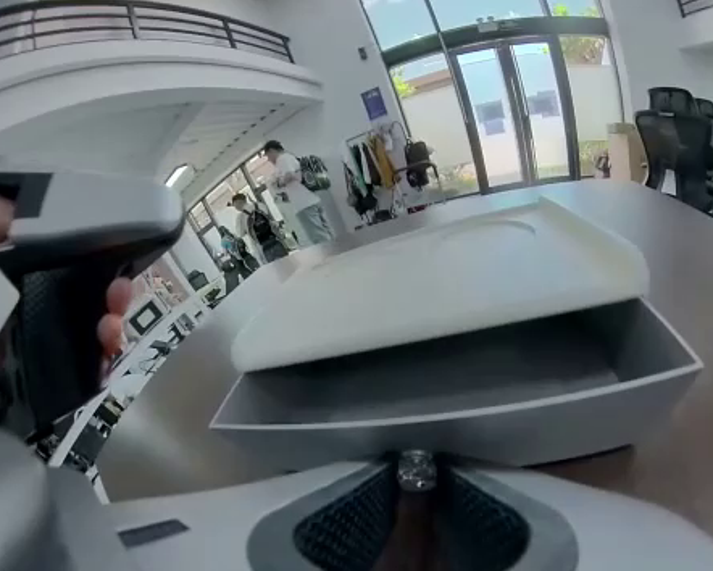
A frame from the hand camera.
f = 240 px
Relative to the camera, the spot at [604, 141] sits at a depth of 100.6 in.
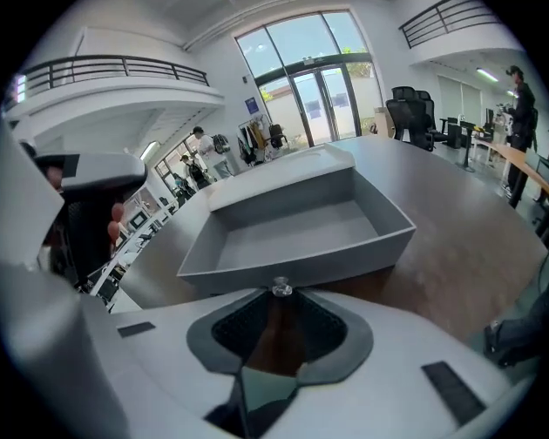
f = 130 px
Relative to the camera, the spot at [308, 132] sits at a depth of 149.3 in.
